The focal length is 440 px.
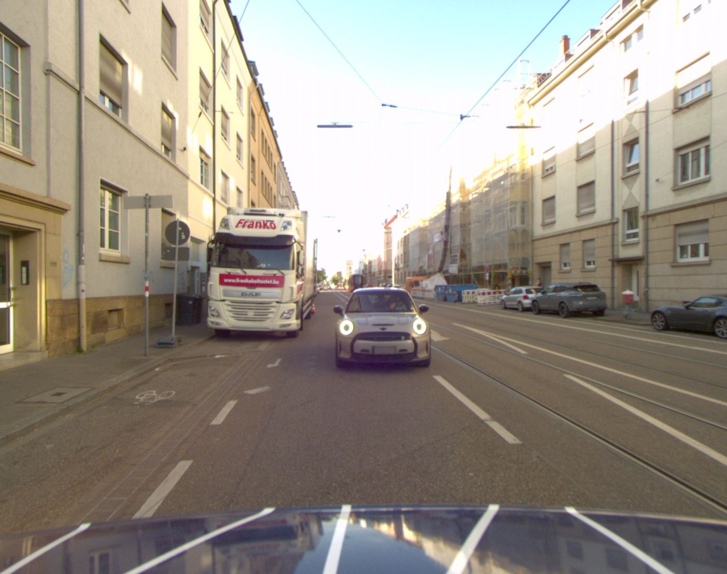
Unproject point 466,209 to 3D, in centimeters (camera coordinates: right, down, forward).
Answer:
(971, -741, 4213)

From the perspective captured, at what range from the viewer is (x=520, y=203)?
3128 centimetres

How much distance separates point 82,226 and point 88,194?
0.74 metres

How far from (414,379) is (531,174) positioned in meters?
28.1

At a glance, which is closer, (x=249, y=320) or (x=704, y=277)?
(x=249, y=320)

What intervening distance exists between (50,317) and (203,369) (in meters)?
2.98

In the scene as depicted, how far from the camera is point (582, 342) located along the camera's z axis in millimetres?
12314

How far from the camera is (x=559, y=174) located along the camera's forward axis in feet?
92.6

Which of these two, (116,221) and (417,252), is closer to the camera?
(116,221)

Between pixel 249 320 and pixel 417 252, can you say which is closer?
pixel 249 320

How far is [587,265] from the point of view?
1009 inches

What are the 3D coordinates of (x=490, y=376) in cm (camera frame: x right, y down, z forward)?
(218, 155, 762)

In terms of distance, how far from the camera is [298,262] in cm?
1176

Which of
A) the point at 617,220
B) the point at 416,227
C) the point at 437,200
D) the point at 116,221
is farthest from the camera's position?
the point at 416,227

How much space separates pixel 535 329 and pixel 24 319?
14554mm

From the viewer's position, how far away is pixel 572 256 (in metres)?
26.8

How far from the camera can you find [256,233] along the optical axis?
11.5 meters

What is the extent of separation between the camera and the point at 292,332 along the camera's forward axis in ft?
37.8

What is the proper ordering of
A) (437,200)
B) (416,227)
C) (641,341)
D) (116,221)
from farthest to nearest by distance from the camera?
(416,227) → (437,200) → (641,341) → (116,221)

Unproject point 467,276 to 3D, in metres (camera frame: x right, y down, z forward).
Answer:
(10.93, -1.03, 46.88)

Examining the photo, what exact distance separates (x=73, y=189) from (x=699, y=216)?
21362 millimetres

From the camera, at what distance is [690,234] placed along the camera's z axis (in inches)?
728

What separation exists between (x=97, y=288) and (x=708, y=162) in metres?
21.8
